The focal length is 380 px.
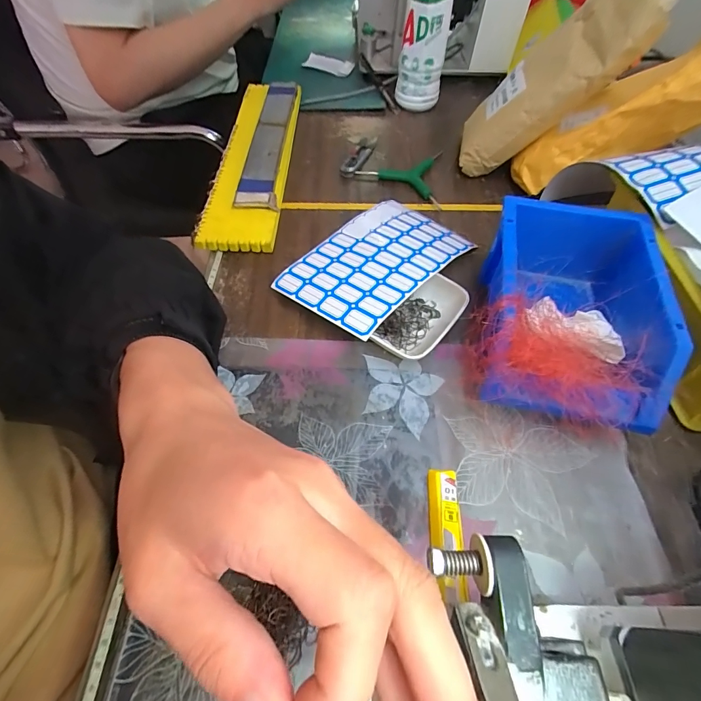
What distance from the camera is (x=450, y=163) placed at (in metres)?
0.501

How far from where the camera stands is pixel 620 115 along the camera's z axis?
37.8 cm

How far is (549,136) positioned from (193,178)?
2.248ft

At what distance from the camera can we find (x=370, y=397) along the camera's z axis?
0.316 meters

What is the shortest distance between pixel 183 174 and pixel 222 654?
889mm

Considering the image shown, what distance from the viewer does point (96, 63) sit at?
0.543m

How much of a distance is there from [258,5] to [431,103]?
0.473 m

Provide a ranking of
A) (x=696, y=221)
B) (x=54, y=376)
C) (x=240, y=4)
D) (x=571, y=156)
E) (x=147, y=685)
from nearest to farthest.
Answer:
(x=147, y=685) → (x=54, y=376) → (x=696, y=221) → (x=571, y=156) → (x=240, y=4)

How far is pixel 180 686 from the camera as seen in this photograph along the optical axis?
218 mm

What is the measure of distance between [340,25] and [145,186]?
556 mm

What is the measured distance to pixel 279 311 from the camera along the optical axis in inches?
14.40

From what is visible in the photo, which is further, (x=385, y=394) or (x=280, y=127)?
(x=280, y=127)

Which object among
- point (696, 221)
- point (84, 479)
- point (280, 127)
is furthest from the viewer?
point (280, 127)

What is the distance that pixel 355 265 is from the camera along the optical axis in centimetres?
37.0

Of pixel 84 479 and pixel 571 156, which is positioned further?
pixel 571 156

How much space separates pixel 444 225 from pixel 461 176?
0.341ft

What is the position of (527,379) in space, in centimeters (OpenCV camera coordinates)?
(11.7, 1.8, 25.5)

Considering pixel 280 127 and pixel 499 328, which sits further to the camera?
pixel 280 127

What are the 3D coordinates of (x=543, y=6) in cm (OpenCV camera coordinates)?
(34.9, -62.3, 67.3)

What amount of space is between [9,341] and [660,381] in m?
0.422

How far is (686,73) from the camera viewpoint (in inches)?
13.51

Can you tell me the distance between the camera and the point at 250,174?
441mm

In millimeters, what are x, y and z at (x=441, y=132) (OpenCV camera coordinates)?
(137, -329, 567)
